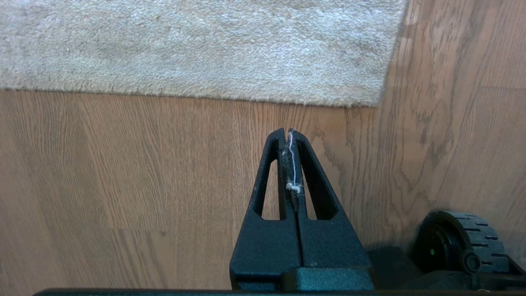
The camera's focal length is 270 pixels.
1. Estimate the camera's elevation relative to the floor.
~42.8 centimeters.
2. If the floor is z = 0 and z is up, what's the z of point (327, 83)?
~2.6 centimeters.
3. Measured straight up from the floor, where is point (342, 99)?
~2.6 centimeters.
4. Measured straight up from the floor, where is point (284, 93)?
~2.4 centimeters.
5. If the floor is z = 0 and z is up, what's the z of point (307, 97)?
~2.8 centimeters.
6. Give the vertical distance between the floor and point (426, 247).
~4.5 centimeters.
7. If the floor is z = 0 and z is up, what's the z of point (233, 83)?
~1.6 centimeters.
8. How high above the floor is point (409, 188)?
~0.0 centimeters.
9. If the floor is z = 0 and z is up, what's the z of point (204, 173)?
~0.0 centimeters.
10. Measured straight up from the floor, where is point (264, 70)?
~1.6 centimeters.
